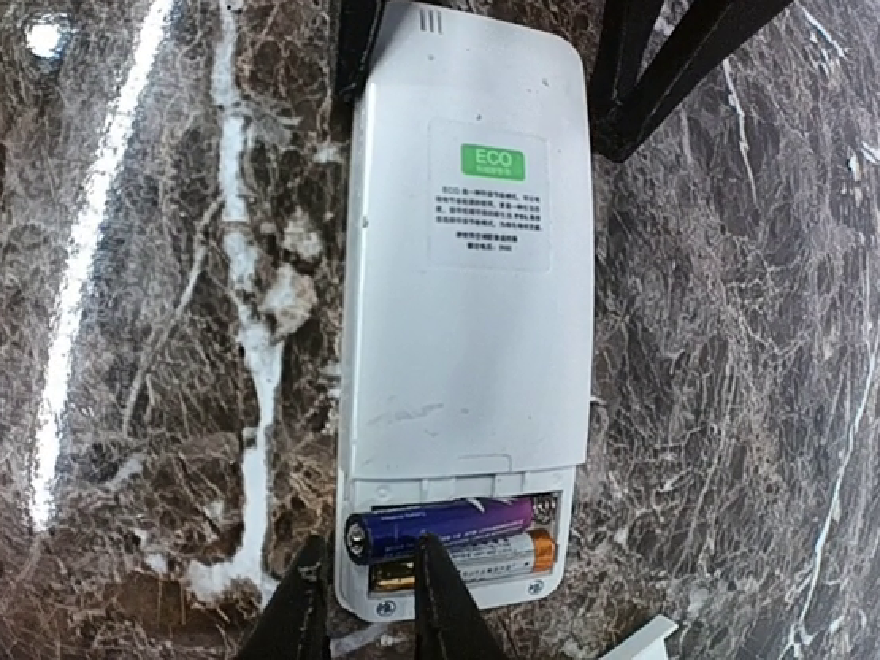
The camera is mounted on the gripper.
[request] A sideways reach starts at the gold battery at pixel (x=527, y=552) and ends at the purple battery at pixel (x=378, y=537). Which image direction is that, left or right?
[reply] Left.
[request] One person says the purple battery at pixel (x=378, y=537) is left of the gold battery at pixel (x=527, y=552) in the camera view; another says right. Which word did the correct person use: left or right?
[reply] Left.
